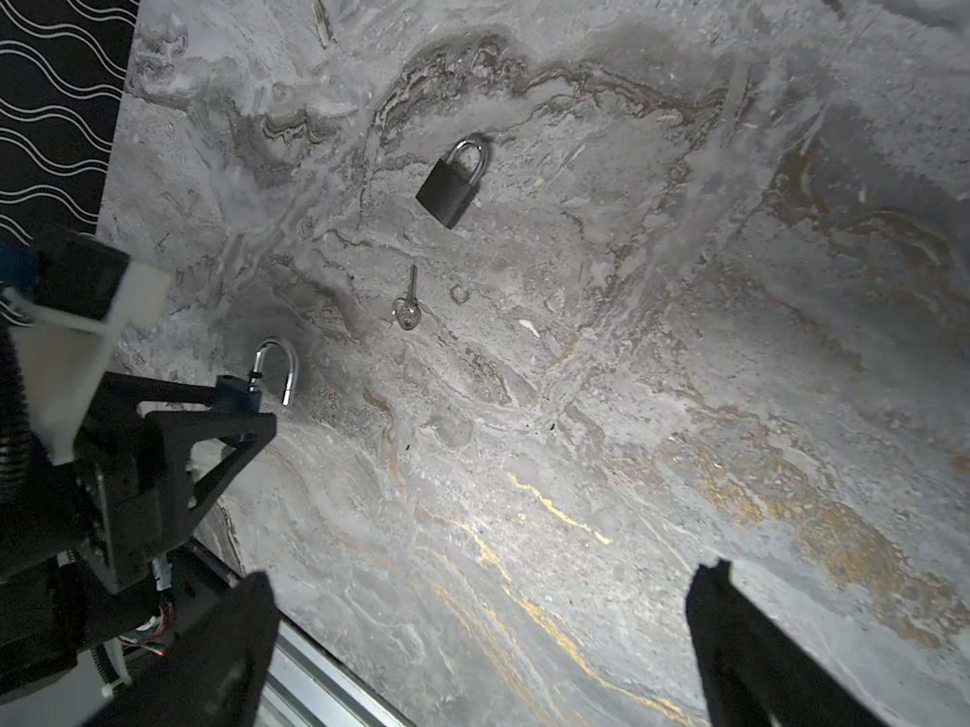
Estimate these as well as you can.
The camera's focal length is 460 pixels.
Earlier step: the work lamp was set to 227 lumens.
camera view, up or down, to get the fingers pointed at the dark padlock at (451, 183)
Answer: Up.
Give me the depth of the dark padlock at (451, 183).
Answer: 10.9 inches.
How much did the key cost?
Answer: I can't tell its price from the photo.
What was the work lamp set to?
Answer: The work lamp was set to 227 lumens.
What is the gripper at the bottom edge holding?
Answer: Nothing, its fingers are open.
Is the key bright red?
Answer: No, it's silver-coloured.
